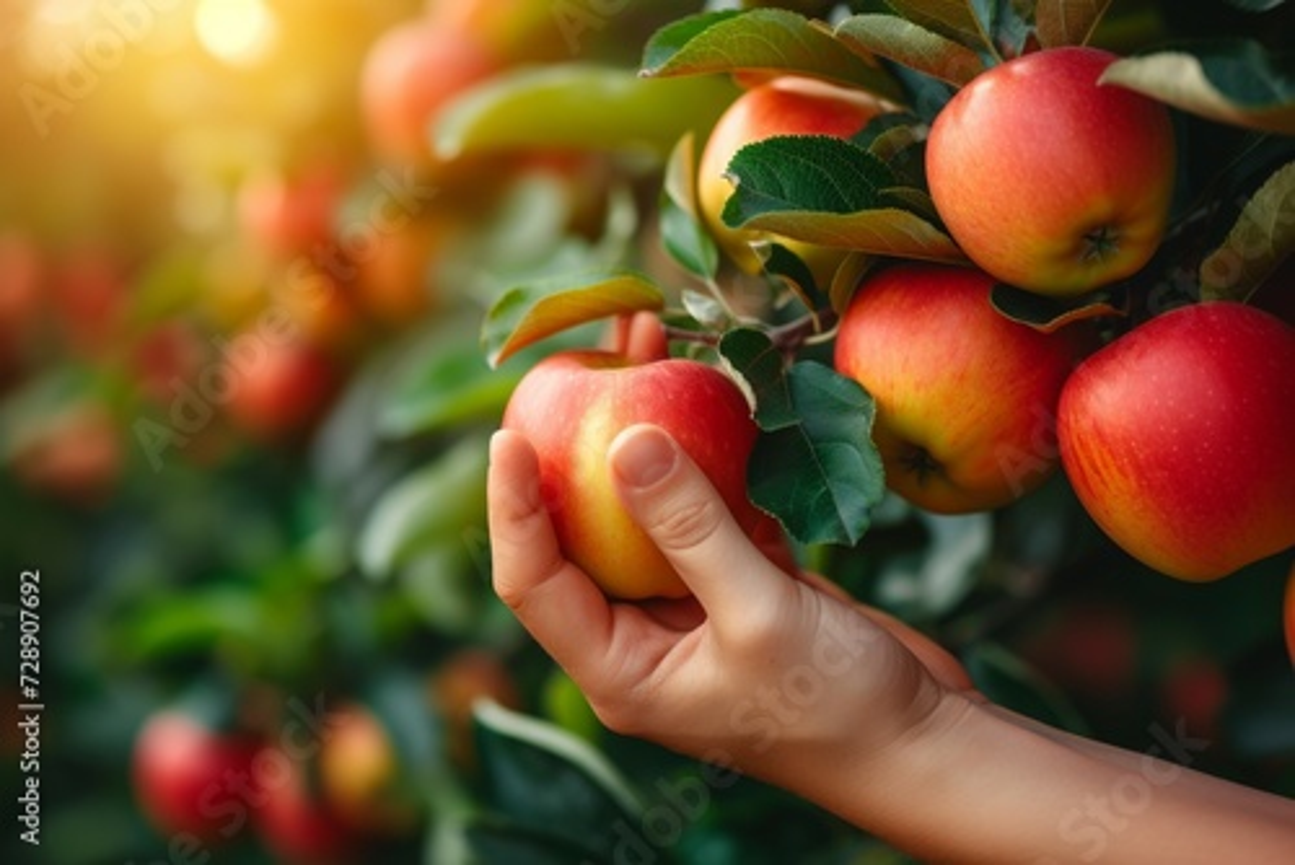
Estimate, in the real 3D scene, the distance from the green leaf located at (x=581, y=112) to the red apple located at (x=586, y=436). Measure in millimetres.

approximately 246 millimetres

which is nearer, the green leaf located at (x=581, y=112) or the red apple located at (x=586, y=436)

the red apple

How far away does point (x=353, y=141) sit from the point where this was shot, in millimetres?

approximately 1017 millimetres

In the actual world, point (x=374, y=322) is how far from point (x=296, y=444), in millimetres?

approximately 114 millimetres

how about point (x=371, y=257), is it farther than 2000 millimetres from the camera

nope

